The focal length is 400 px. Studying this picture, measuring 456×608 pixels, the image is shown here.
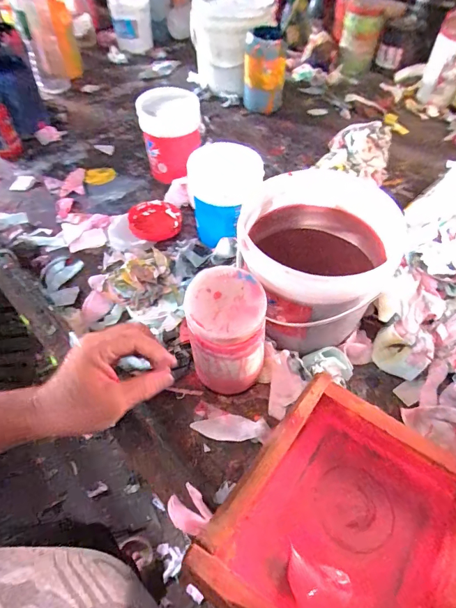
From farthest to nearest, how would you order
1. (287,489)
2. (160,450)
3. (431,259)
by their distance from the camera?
(431,259) → (160,450) → (287,489)

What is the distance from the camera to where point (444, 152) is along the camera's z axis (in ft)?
2.909

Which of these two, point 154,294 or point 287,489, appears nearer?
point 287,489

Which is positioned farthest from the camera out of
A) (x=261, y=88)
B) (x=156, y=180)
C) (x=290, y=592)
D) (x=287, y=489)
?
(x=261, y=88)

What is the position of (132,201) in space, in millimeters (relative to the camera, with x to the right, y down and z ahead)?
(-183, -197, 774)

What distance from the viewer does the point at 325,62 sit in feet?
3.574

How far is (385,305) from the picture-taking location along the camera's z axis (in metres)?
0.579

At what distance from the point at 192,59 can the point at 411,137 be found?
610 mm

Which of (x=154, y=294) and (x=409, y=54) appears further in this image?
(x=409, y=54)

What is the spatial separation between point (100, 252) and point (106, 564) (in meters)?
0.478

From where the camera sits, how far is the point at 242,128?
94.4 centimetres

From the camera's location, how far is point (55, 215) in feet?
2.508

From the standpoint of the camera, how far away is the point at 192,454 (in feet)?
1.696

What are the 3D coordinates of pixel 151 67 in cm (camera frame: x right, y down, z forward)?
(-21.3, -66.0, 112.1)

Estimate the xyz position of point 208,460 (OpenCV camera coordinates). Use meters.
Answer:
(-0.024, 0.198, 0.507)

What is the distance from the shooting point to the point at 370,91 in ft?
3.313

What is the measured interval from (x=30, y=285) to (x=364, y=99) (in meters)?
0.874

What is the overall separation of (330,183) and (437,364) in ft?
0.955

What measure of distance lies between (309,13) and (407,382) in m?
1.162

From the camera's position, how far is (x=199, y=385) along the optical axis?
1.815 ft

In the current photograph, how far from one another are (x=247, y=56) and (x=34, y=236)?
0.626 m

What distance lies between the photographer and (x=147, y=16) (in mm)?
1126

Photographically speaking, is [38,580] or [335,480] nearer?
[38,580]
